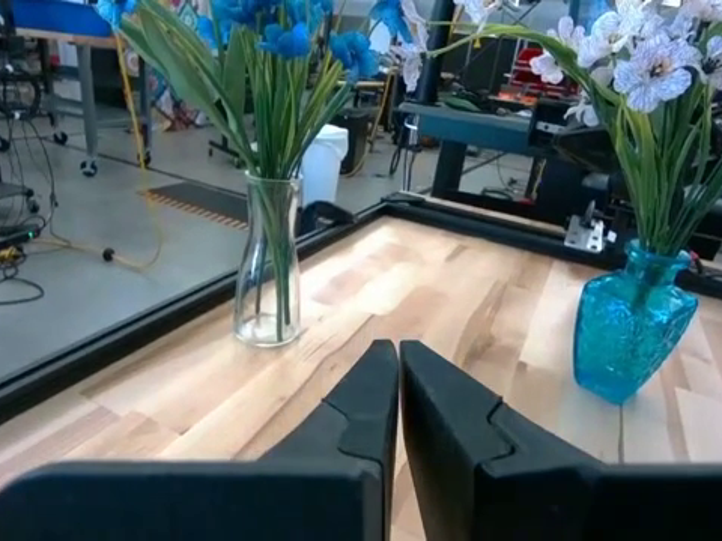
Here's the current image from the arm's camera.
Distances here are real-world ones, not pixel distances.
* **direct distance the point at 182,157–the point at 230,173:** 2.0 feet.
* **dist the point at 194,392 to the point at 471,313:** 1.0 feet.
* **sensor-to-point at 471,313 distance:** 1.7 feet.
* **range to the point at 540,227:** 2.6 feet.
